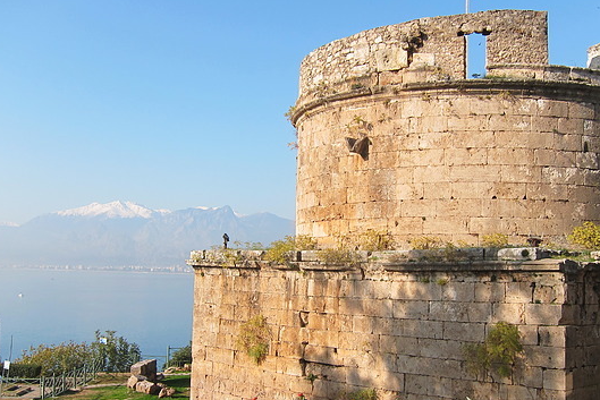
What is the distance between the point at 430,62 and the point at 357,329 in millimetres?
5196

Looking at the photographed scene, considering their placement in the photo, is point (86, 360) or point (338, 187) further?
point (86, 360)

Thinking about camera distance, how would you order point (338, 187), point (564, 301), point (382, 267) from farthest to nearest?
point (338, 187) → point (382, 267) → point (564, 301)

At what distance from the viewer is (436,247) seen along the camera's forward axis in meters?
10.7

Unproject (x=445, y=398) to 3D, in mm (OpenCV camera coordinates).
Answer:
(2364, 3232, 9985)

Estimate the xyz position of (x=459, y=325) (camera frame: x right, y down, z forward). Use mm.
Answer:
(2582, 2031, 9921)

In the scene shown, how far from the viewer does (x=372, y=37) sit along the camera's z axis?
1274cm

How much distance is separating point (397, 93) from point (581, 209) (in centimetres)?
405

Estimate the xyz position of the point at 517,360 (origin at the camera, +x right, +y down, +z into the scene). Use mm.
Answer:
(3324, 2457, 9298)

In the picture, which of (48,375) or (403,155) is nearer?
(403,155)

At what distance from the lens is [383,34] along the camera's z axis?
494 inches

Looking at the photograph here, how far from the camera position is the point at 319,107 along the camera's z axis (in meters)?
13.5

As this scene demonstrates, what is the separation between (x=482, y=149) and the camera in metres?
11.4

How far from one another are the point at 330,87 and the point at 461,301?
545cm

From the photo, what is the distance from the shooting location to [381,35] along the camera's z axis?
12.6 metres

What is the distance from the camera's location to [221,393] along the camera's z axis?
1396cm

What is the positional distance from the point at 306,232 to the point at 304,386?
330 centimetres

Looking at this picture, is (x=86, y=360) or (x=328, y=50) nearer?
(x=328, y=50)

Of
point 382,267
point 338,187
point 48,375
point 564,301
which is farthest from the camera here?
point 48,375

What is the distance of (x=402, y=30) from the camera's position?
40.3 ft

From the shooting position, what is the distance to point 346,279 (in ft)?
37.3

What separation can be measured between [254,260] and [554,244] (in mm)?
5999

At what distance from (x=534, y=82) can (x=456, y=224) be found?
9.76 feet
